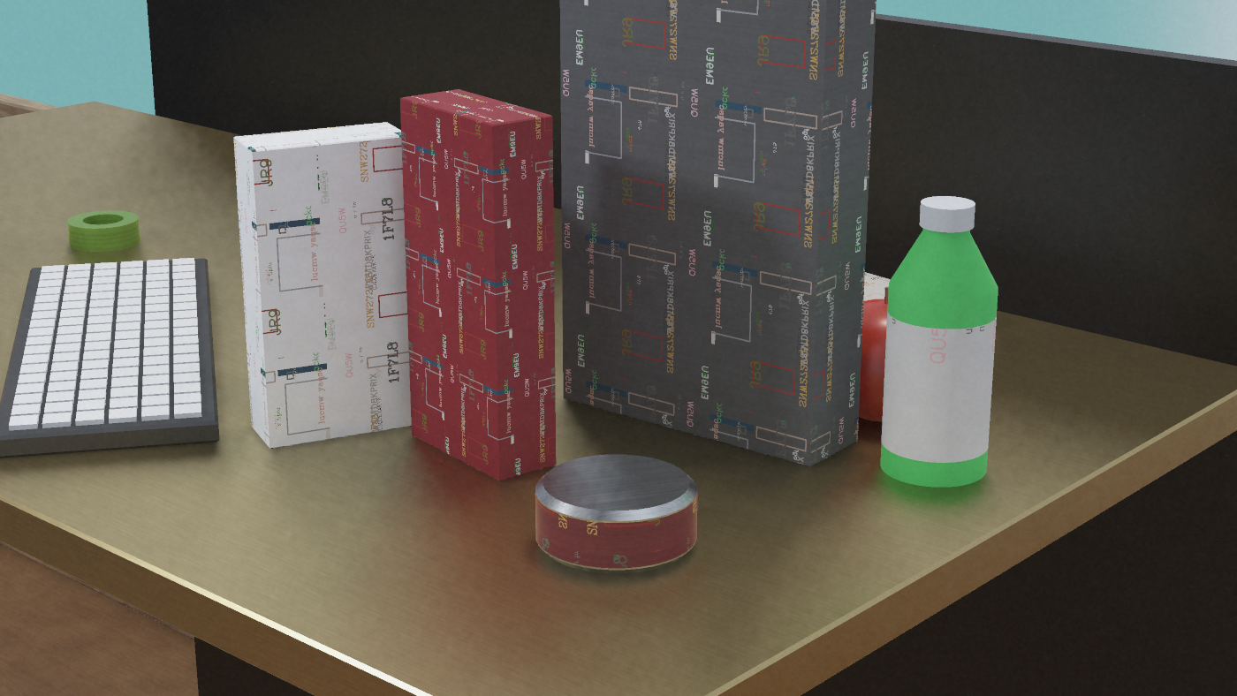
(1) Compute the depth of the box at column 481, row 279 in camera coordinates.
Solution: The box at column 481, row 279 sits 111.0 centimeters from the camera.
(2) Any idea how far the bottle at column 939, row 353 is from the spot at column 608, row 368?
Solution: Measured in 3D, the distance from the bottle at column 939, row 353 to the spot at column 608, row 368 is 22.6 centimeters.
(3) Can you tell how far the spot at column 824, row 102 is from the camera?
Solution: From the viewpoint of this photo, the spot at column 824, row 102 is 109.0 centimeters away.
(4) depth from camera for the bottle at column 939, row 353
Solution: From the viewpoint of this photo, the bottle at column 939, row 353 is 110.5 centimeters away.
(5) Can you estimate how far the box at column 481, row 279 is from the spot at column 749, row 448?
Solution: Straight-line distance, the spot at column 749, row 448 to the box at column 481, row 279: 19.6 centimeters.
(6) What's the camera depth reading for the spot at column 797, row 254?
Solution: The spot at column 797, row 254 has a depth from the camera of 112.5 centimeters.
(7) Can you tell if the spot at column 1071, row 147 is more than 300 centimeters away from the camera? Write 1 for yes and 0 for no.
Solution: 0
